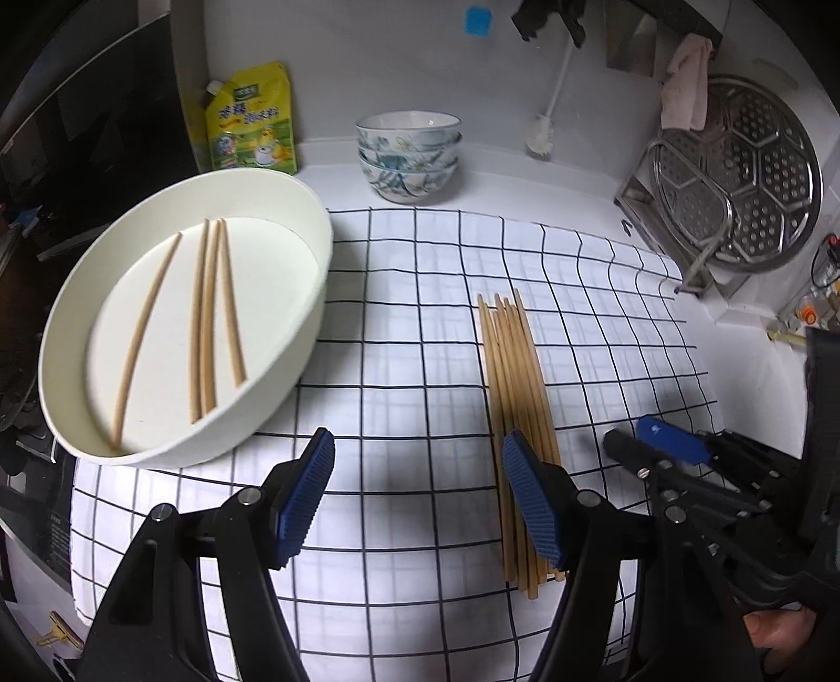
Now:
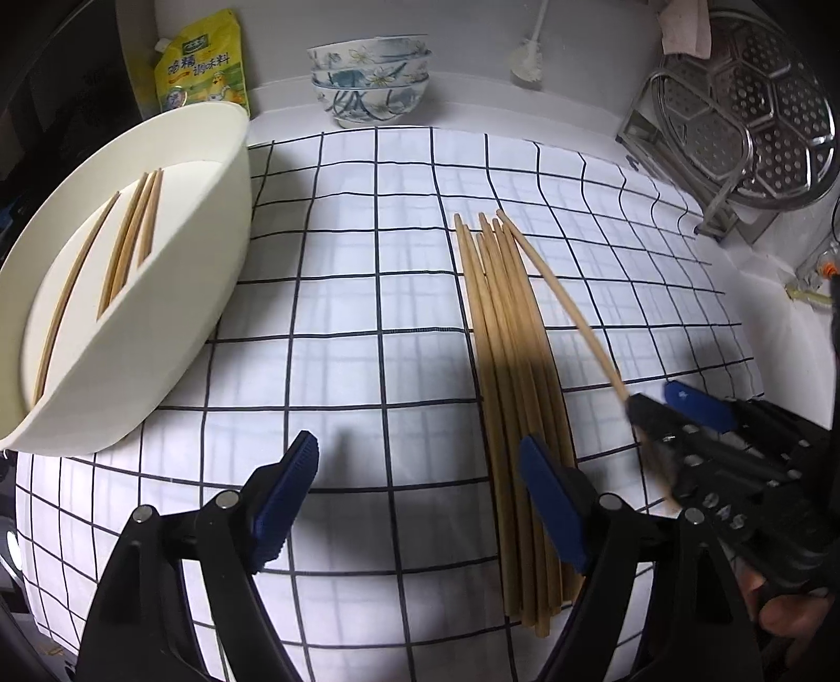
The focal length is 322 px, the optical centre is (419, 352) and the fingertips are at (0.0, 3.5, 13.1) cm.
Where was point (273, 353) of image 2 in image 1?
[349, 398]
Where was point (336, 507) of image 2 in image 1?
[395, 504]
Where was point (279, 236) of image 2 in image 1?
[344, 304]
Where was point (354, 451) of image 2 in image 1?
[408, 467]
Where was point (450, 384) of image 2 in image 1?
[472, 423]
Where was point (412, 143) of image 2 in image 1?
[444, 225]
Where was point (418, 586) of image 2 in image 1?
[449, 560]
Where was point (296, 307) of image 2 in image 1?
[363, 364]
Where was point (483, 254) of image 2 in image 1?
[497, 328]
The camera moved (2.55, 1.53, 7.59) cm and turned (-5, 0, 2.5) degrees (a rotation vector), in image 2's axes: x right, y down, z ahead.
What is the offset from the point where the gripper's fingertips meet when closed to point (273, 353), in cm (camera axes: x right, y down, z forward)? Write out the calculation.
Same point in image 1: (349, 398)
Lens distortion: too large to triangulate
Depth ≈ 15.6 cm
Right of the camera ≈ -7.6 cm
Down from the camera ≈ 0.1 cm
From the fingertips = (right, down, depth) - fingertips = (-7.6, 0.1, 15.6) - (0.0, 3.5, 13.1) = (-7.6, -3.4, 2.5) cm
Would closing now pinch that exact spot? no
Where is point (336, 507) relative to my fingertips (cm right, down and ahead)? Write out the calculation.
Same point in image 1: (395, 504)
Lens distortion: too large to triangulate
Depth ≈ 12.7 cm
Right of the camera ≈ -3.7 cm
Down from the camera ≈ 6.9 cm
From the fingertips = (right, down, depth) - fingertips = (-3.7, 6.9, 12.7) - (0.0, 3.5, 13.1) = (-3.7, 3.4, -0.4) cm
Would closing now pinch that exact spot? no
